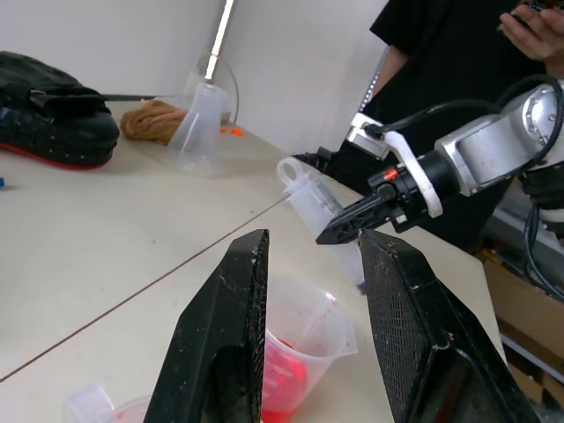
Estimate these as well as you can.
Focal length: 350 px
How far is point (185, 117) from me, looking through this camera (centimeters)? ~52.7 cm.
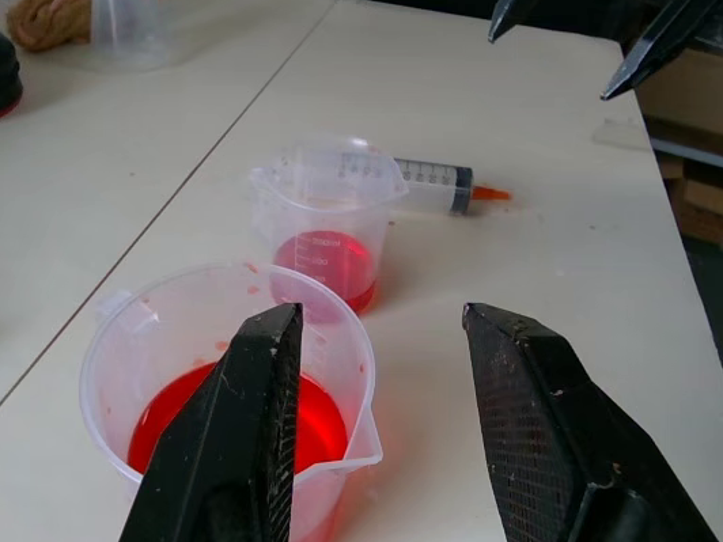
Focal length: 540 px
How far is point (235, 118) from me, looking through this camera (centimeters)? ~48.4 cm.
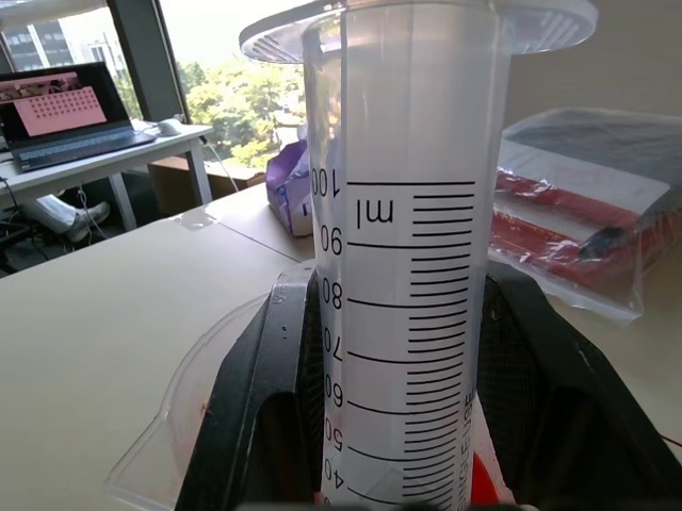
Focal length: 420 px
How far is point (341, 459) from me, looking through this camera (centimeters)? ~8.5 cm.
